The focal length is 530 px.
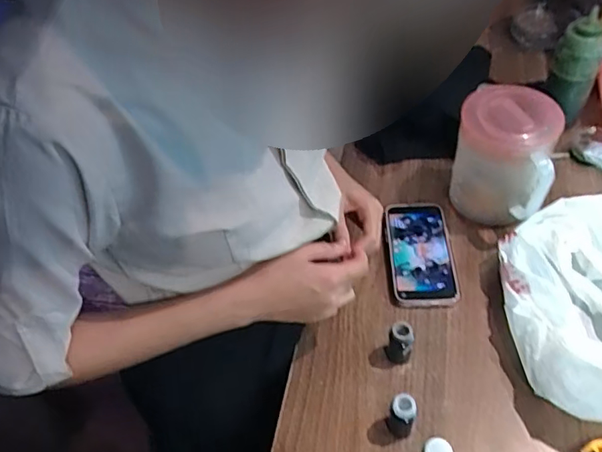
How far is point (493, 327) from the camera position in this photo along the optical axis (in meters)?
0.635

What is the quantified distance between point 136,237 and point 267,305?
156 millimetres

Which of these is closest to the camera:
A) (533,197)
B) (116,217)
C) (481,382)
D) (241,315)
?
(116,217)

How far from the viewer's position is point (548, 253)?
2.125 ft

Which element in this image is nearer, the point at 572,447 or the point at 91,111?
the point at 91,111

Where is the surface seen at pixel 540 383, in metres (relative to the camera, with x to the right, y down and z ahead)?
(0.255, 0.167, 0.566)

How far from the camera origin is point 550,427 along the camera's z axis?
55.5 centimetres

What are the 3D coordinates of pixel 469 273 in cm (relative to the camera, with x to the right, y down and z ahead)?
(21.7, 6.1, 68.4)

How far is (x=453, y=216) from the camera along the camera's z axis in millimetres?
753

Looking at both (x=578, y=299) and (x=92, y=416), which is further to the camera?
(x=92, y=416)

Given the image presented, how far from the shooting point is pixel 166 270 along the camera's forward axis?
1.634 feet

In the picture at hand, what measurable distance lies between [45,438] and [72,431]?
0.235 ft

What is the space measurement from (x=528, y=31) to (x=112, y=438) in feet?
4.752

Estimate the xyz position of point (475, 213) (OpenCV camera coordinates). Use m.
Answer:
(0.245, -0.017, 0.747)

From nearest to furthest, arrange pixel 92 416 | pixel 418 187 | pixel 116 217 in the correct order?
1. pixel 116 217
2. pixel 418 187
3. pixel 92 416

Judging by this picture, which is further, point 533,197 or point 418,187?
point 418,187

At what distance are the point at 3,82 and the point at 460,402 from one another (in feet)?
1.723

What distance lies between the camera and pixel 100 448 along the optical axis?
1.464 metres

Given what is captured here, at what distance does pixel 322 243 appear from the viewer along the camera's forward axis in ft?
1.848

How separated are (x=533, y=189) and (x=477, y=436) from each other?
0.975ft

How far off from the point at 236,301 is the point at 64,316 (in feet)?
0.498

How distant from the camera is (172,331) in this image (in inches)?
19.95

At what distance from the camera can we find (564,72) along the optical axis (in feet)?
2.597
